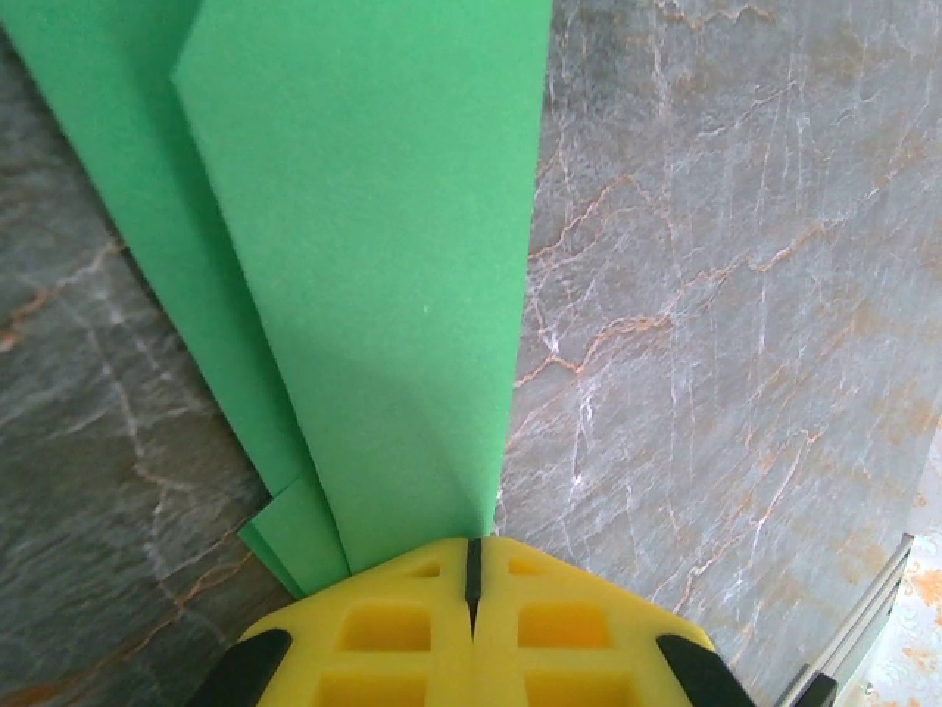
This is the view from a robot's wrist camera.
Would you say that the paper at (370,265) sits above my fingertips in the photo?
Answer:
yes
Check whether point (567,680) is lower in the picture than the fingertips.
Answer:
yes
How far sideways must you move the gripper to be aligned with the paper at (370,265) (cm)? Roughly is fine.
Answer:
1 left
